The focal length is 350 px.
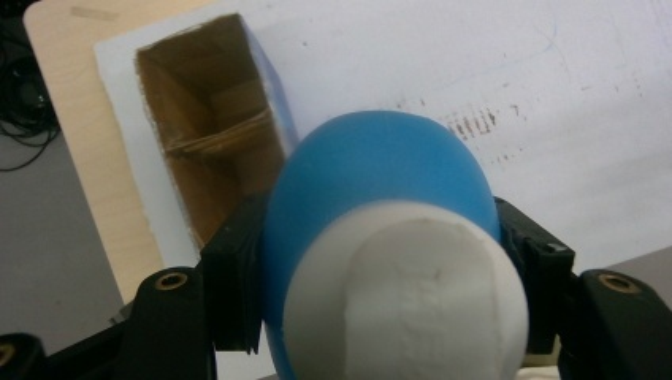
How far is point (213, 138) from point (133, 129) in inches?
9.33

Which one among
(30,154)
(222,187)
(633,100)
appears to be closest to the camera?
(222,187)

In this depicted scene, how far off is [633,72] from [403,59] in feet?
0.996

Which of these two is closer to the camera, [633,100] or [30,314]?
[633,100]

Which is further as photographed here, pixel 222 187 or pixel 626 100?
pixel 626 100

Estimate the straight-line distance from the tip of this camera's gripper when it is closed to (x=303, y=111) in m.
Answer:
0.367

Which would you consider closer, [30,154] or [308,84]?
[308,84]

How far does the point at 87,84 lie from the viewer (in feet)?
1.572

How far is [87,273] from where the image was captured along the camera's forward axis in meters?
1.148

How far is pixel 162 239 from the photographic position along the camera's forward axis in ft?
1.564

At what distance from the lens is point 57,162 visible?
3.746ft

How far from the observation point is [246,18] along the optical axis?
0.456m

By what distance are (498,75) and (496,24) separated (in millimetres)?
67

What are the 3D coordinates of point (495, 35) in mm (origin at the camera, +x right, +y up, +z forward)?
(210, 205, 453)

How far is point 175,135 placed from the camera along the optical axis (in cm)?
31.7

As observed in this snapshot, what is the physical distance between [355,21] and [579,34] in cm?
29.6

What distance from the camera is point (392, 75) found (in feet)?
1.496

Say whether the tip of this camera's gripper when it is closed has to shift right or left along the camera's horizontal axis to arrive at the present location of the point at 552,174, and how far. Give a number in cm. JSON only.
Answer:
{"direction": "right", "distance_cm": 27.9}

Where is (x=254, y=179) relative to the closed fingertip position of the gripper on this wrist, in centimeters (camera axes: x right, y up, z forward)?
(-11.9, 2.2, 34.5)

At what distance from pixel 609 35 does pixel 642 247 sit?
0.941ft

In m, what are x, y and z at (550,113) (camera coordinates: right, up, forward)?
(0.285, 0.103, 0.455)

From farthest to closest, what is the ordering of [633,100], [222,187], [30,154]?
[30,154] > [633,100] > [222,187]

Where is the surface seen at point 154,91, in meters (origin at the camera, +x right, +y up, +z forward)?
(-0.167, 0.091, 0.314)

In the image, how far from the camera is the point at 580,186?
458mm

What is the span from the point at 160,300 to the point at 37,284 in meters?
1.498

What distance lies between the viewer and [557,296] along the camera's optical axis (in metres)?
0.076

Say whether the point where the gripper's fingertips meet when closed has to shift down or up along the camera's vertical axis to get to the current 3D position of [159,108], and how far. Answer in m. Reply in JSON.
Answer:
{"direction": "up", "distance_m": 0.083}
